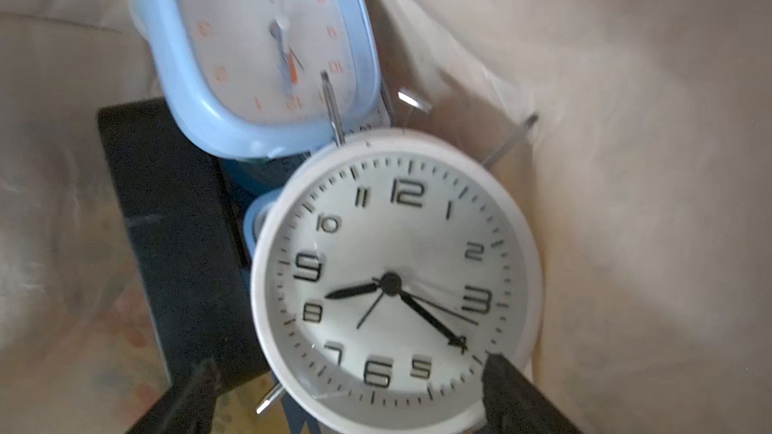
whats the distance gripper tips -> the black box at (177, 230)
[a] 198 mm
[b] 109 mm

b

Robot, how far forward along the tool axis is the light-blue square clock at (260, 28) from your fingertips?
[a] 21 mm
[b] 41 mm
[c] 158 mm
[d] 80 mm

d

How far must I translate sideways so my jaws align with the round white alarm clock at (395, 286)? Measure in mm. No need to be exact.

Right 19 mm.

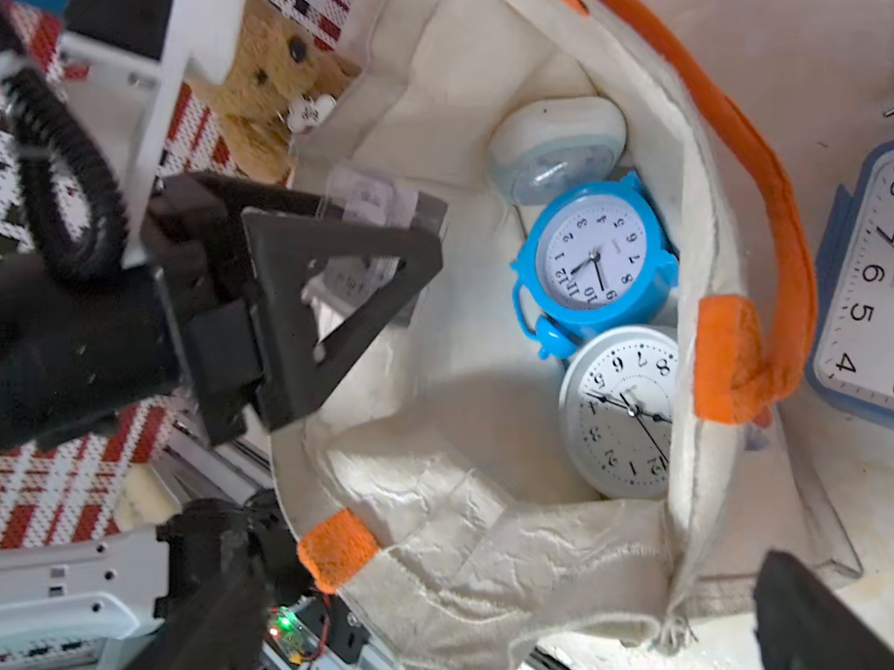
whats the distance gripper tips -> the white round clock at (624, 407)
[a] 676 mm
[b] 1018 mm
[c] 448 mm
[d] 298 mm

d

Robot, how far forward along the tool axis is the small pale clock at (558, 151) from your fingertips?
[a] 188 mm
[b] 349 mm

b

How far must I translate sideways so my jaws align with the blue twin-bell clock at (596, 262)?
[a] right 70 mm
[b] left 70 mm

a

